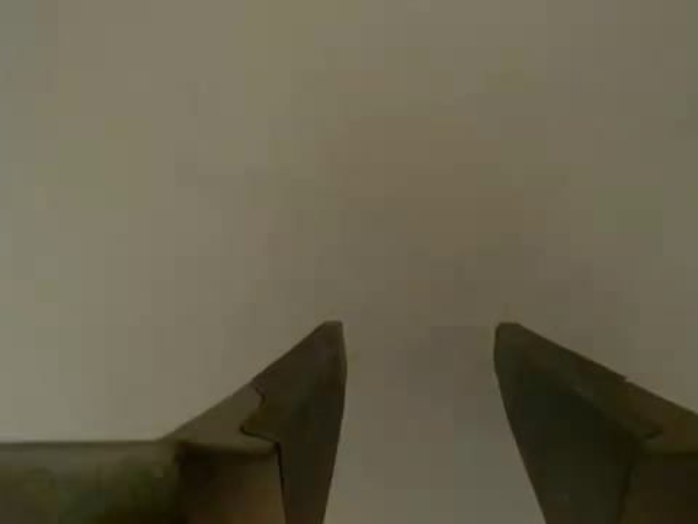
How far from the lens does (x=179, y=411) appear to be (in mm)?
142

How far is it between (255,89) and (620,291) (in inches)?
4.50

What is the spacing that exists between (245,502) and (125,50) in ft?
0.464

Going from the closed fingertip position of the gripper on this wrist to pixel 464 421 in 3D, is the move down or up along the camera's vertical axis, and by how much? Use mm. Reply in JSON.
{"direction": "down", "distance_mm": 25}

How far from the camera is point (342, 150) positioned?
0.132 meters

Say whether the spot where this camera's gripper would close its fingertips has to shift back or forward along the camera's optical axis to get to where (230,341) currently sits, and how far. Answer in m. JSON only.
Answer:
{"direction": "forward", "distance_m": 0.030}

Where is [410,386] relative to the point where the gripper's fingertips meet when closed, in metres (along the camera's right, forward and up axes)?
(-0.001, 0.021, -0.016)

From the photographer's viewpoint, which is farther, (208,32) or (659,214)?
(208,32)

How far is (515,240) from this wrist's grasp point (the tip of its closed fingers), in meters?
0.039

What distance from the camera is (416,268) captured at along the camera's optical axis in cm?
12.8

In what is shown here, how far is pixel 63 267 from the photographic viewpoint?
0.485 feet

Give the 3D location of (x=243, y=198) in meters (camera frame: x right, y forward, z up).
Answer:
(-0.030, 0.137, 0.018)

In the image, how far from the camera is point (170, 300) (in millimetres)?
142

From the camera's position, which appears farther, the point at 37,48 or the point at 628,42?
the point at 37,48

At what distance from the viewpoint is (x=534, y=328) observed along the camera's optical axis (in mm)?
122

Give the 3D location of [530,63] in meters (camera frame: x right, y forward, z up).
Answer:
(0.048, 0.122, 0.053)

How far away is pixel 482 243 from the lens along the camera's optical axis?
0.125 metres

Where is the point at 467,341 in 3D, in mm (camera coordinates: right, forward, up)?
(32, 126, -21)

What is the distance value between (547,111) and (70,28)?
142 mm

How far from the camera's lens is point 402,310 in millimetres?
129

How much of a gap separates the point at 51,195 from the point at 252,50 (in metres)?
0.075

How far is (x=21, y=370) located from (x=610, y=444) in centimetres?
16.3

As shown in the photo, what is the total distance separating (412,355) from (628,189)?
72 mm

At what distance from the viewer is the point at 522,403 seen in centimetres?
8.7
